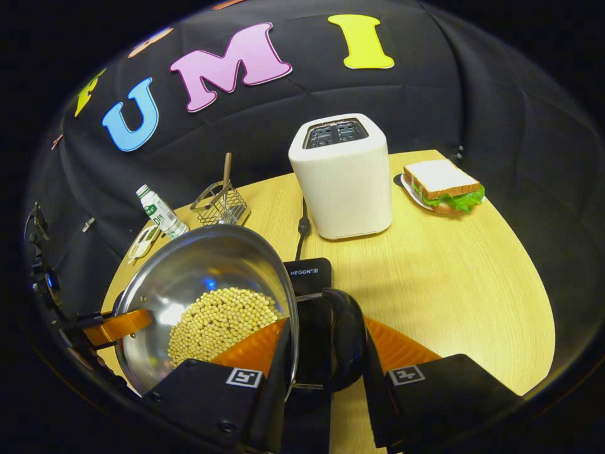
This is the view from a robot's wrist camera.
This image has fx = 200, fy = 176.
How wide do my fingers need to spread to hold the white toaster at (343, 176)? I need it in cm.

~11 cm

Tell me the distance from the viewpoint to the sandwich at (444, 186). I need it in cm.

~25 cm

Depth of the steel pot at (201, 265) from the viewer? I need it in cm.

~22 cm

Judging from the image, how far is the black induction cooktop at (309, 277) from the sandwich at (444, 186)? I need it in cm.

~24 cm

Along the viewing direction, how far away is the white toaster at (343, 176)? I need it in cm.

~22 cm

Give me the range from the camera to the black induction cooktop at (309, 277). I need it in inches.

~9 in

